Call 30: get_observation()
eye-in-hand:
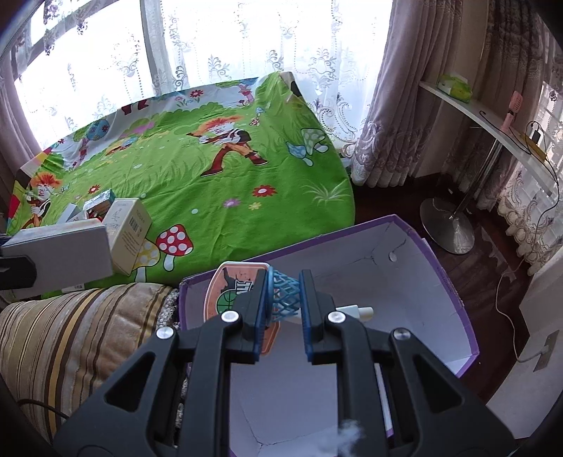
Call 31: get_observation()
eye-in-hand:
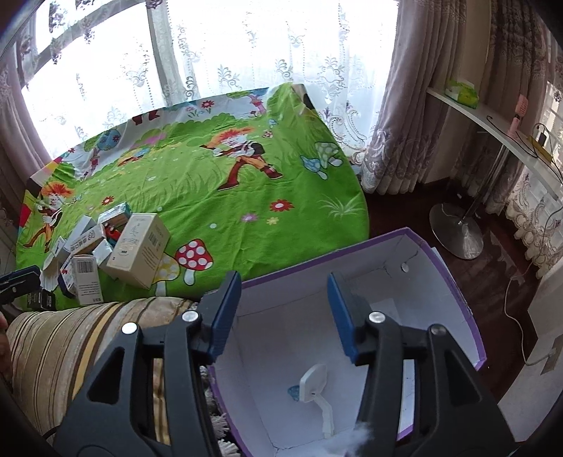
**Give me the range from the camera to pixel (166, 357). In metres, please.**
0.05 m

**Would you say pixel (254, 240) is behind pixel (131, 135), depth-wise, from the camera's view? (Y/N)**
N

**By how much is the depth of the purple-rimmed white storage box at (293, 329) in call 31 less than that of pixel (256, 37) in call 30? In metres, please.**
0.25 m

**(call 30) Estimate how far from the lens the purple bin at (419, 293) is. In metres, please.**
0.26 m

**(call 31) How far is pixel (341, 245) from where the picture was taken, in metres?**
0.28 m

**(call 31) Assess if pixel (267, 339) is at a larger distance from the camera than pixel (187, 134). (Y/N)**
N

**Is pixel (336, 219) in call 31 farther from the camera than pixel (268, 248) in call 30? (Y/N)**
Y

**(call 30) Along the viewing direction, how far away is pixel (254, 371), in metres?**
0.24 m

